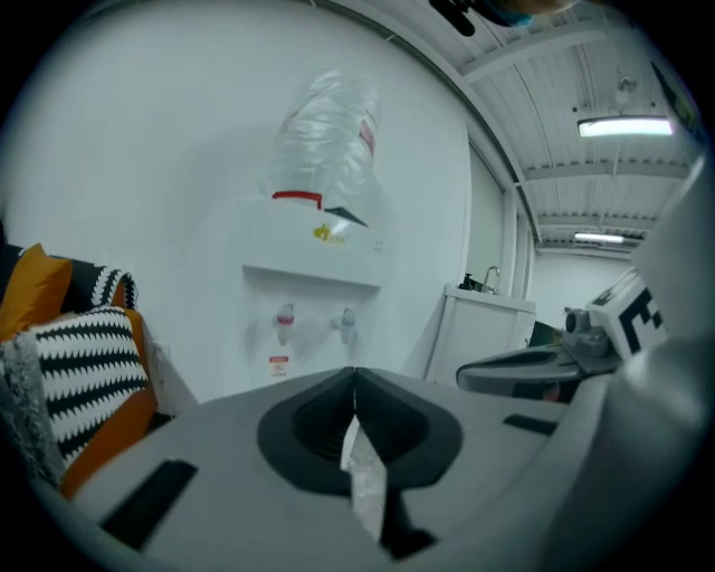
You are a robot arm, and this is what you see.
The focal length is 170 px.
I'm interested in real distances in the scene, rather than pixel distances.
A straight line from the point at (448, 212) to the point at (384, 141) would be 565 mm long.
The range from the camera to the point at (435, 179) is 842 mm.
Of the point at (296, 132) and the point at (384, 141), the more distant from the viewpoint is the point at (384, 141).
